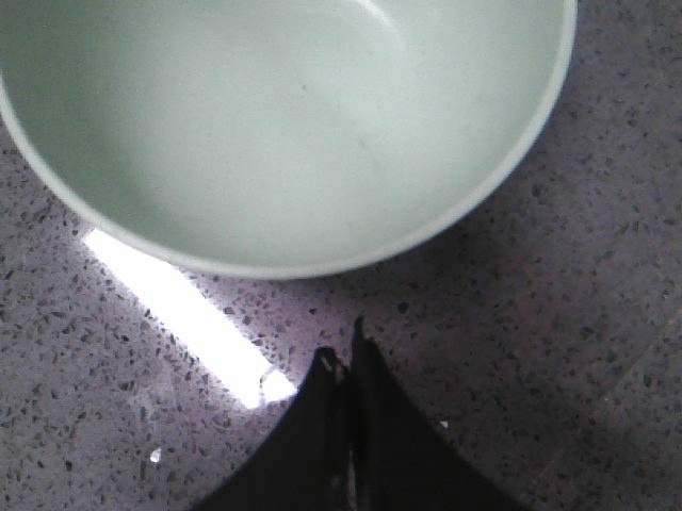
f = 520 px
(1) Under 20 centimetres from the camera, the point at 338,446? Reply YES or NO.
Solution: YES
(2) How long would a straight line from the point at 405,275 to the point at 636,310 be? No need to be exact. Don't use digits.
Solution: seven centimetres
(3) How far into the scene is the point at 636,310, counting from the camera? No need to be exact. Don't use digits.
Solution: sixteen centimetres
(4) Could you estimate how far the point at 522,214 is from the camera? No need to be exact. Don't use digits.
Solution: seventeen centimetres
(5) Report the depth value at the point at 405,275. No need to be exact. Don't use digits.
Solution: seventeen centimetres
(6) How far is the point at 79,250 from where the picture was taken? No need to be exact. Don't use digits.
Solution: seventeen centimetres
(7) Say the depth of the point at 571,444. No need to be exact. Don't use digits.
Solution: sixteen centimetres
